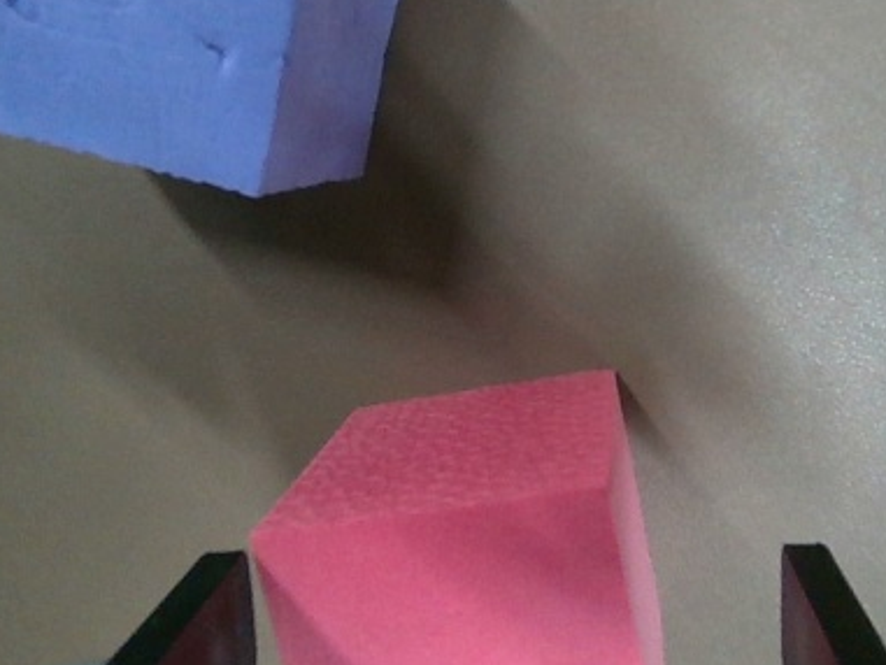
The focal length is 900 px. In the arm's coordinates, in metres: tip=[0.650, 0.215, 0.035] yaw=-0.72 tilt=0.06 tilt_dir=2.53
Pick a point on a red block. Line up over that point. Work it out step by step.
Red block: pixel (470, 598)
Where the gripper would land: (520, 559)
Offset right in the picture: about -0.004 m
Offset up in the picture: about 0.009 m (as if seen from straight overhead; perspective puts the point's pixel below the landing spot)
Picture right, in the arm's axes = (cos(yaw), sin(yaw)) = (cos(-0.72), sin(-0.72)) = (0.752, -0.659)
Picture up, in the arm's axes = (-sin(yaw), cos(yaw)) = (0.659, 0.752)
Move = offset right * picture right + offset up * picture up = -0.004 * (0.752, -0.659) + 0.009 * (0.659, 0.752) = (0.003, 0.009) m
New position = tip + move = (0.650, 0.215) + (0.003, 0.009) = (0.653, 0.224) m
Length of the move = sqrt(0.003^2 + 0.009^2) = 0.009 m
Lined up to begin with (within 0.02 m)? 0.009 < 0.02, so yes
